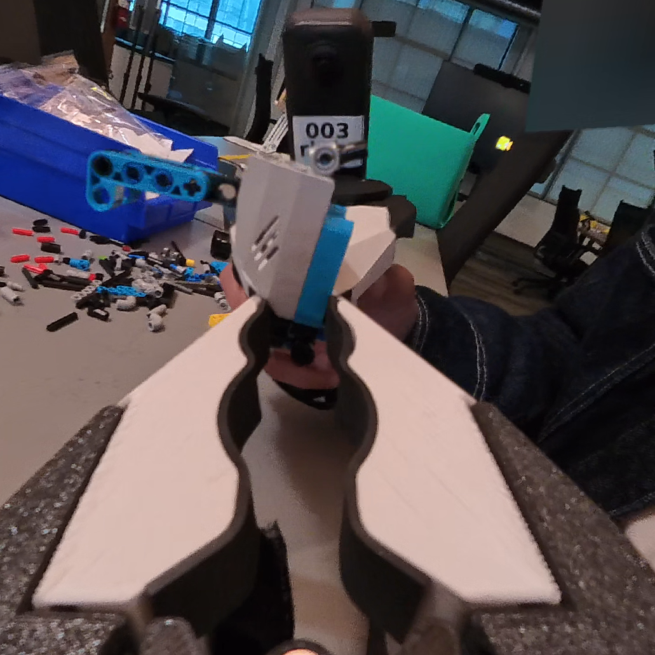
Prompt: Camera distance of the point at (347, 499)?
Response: The depth is 75 mm.

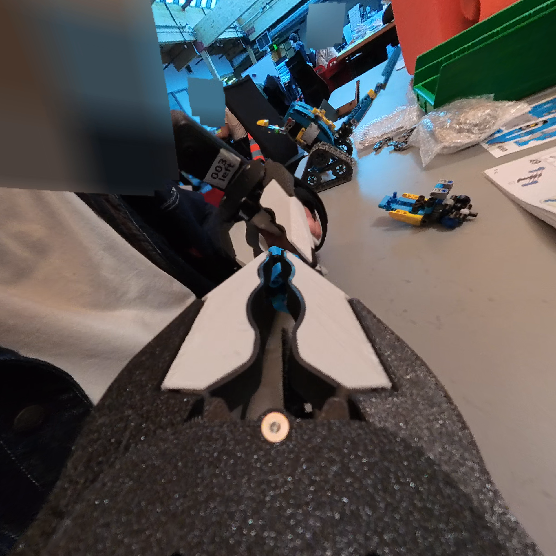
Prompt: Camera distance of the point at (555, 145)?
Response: The depth is 281 mm.

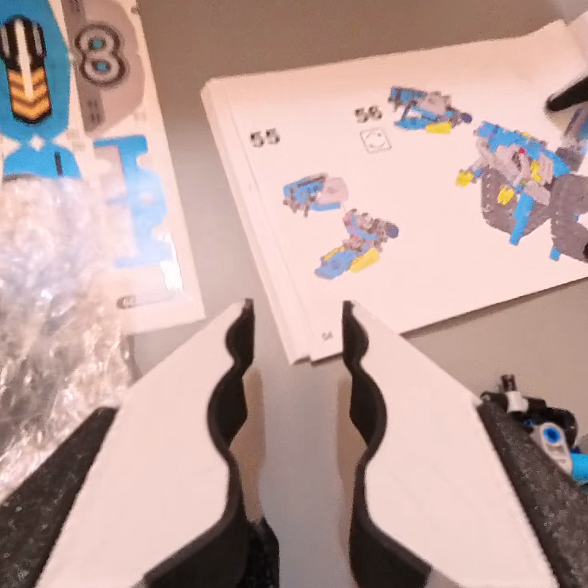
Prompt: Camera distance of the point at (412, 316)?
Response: The depth is 190 mm.

